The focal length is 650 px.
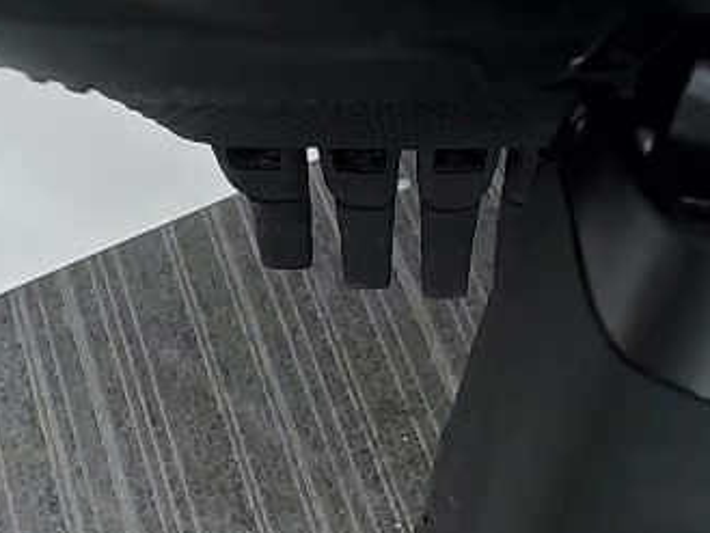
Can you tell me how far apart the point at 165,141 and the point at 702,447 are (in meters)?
0.510

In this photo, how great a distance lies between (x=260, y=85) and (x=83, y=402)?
23.75 inches

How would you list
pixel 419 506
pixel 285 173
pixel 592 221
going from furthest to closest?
1. pixel 419 506
2. pixel 285 173
3. pixel 592 221

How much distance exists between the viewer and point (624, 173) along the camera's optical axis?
0.056 m

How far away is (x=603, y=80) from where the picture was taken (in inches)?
2.40

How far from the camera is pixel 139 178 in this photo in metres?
0.557

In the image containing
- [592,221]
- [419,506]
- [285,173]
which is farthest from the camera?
[419,506]

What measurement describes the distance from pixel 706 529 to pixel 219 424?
55.2cm

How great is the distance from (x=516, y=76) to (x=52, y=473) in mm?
633

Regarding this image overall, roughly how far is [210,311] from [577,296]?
1.853 ft

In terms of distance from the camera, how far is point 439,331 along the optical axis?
561 millimetres

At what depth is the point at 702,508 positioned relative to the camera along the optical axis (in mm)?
59

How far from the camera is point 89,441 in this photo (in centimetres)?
60.0

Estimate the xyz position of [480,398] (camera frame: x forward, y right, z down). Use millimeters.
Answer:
(75, 15, 15)

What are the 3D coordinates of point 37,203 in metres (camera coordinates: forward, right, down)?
(0.544, -0.245, -0.049)

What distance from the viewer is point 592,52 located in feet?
0.188

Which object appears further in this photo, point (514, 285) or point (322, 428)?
point (322, 428)

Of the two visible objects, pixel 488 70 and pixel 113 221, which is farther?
pixel 113 221

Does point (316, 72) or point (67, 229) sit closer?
point (316, 72)

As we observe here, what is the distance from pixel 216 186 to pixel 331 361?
0.189 meters

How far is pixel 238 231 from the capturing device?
614 mm

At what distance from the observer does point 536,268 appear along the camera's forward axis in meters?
0.065

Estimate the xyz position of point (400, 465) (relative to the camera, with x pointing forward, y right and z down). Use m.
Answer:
(0.546, 0.039, 0.165)
